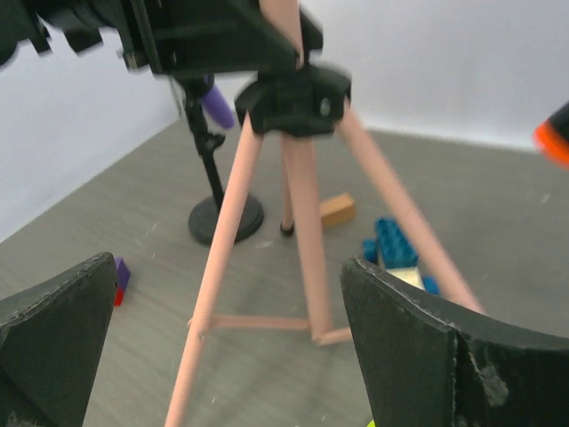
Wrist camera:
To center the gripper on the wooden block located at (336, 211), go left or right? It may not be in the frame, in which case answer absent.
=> right
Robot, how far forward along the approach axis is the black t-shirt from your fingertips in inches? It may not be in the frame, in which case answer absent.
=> absent
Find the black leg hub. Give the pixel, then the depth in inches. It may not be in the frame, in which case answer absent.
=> (294, 99), 8.0 inches
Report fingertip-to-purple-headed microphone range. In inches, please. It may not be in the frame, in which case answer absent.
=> 15.6 inches
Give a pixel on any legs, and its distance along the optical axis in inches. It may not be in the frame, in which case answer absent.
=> (219, 268), 10.0 inches
